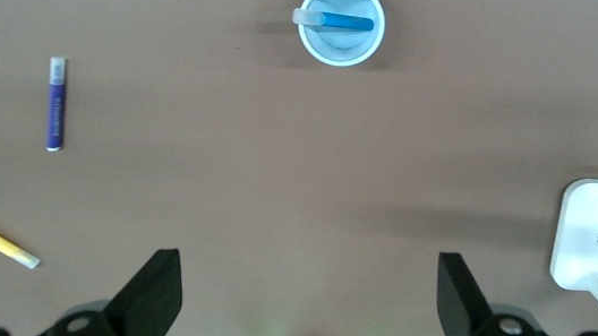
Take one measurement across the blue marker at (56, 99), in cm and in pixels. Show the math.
Real span ≈ 13.2 cm
Edges: (54, 151), (58, 57)
Span in pixels = √((58 - 54)² + (151 - 57)²) = 94 px
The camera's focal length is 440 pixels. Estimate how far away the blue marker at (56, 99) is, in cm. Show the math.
Depth = focal length × real span / span in pixels = 440 × 13.2 / 94 = 61.8 cm
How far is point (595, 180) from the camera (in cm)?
59.4
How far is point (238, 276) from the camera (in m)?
0.656
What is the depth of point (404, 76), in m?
0.570
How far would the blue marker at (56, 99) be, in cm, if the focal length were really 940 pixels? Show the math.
Depth = focal length × real span / span in pixels = 940 × 13.2 / 94 = 132.0 cm
